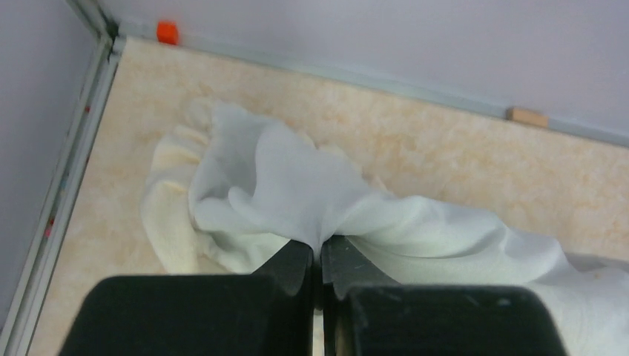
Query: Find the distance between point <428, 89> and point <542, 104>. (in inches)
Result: ~8.6 inches
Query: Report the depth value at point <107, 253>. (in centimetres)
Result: ~41.1 centimetres
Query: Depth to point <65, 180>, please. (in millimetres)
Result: ~424 millimetres
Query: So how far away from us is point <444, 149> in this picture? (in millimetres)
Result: ~547 millimetres
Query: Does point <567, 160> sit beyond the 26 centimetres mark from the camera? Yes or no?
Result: yes
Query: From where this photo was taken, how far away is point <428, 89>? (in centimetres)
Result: ~56.7 centimetres
